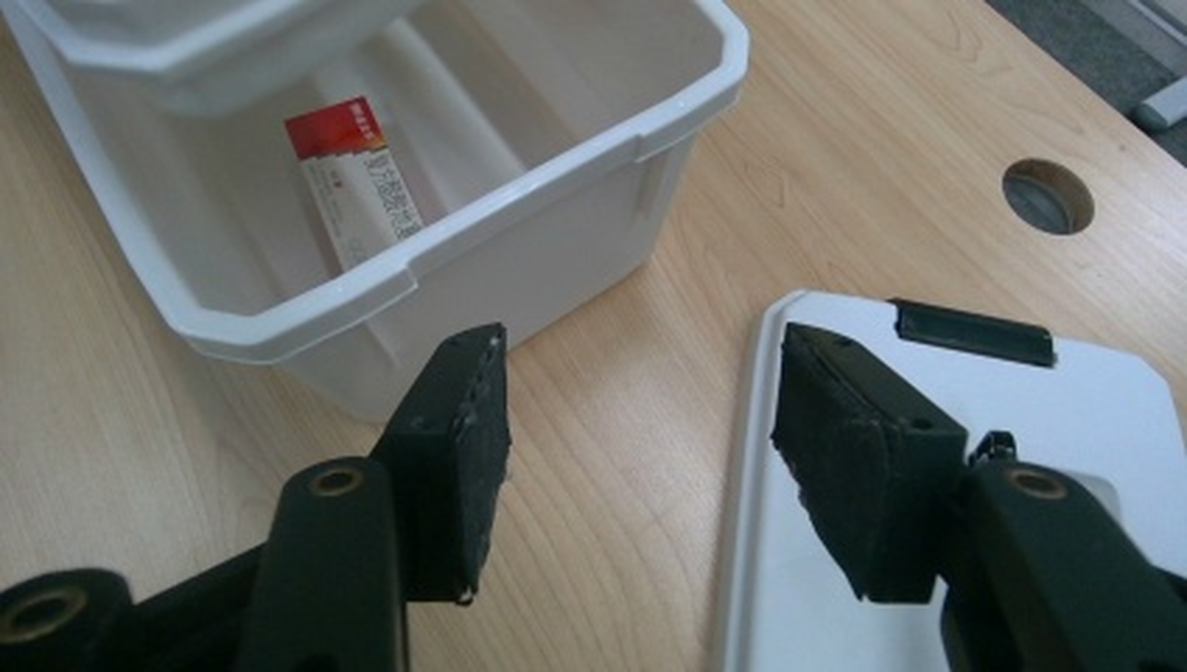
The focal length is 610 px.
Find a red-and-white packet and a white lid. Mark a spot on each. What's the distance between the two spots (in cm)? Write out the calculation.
Red-and-white packet: at (356, 175), depth ≈ 27.5 cm
White lid: at (1093, 407), depth ≈ 25.4 cm
Difference across the image ≈ 33.4 cm
Depth difference = 27.5 − 25.4 = 2.1 cm
Distance = √(difference across the image² + depth difference²) = √(33.4² + 2.1²) = 33.5 cm
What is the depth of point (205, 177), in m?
0.30
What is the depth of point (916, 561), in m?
0.07
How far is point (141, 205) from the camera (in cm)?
15.7
